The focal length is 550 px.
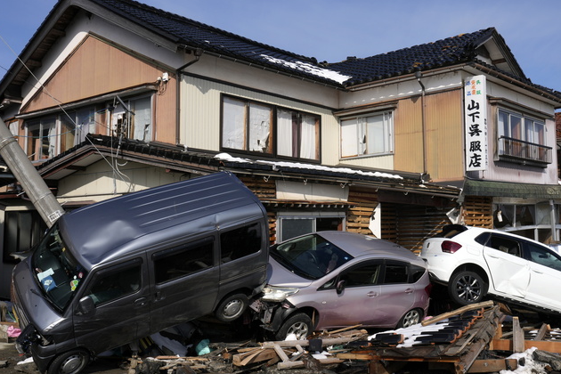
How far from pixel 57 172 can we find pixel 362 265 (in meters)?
7.53

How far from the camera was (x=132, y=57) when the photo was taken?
14.3 meters

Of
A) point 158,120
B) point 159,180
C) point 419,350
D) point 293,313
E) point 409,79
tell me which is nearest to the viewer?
point 419,350

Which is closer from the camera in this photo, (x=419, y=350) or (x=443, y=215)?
(x=419, y=350)

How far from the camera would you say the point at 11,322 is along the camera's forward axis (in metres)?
10.9

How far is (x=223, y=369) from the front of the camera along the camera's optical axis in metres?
7.86

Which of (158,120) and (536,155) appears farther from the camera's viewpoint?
(536,155)

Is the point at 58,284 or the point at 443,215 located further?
the point at 443,215

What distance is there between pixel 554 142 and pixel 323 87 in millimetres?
8549

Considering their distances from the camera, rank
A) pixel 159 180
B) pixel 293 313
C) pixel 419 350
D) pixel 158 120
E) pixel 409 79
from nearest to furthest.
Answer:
pixel 419 350, pixel 293 313, pixel 159 180, pixel 158 120, pixel 409 79

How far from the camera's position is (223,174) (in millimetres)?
9431

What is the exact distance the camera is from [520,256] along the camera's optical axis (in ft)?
36.3

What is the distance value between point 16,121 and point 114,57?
5.24m

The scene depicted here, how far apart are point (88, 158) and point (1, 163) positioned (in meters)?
1.89

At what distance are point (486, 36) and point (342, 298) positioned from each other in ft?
37.7

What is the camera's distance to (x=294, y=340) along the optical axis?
854cm

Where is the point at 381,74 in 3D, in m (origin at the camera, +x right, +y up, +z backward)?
(3.10, 3.45, -16.69)

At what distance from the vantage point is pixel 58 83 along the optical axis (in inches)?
654

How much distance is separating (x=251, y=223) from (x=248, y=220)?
8 centimetres

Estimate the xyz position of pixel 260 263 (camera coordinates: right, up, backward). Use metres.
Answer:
(-0.31, -1.19, -8.64)

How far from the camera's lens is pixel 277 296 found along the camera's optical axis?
8702 millimetres

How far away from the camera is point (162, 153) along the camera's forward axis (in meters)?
10.7

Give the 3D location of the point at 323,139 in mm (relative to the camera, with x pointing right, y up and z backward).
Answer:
(1333, 1464, -16828)
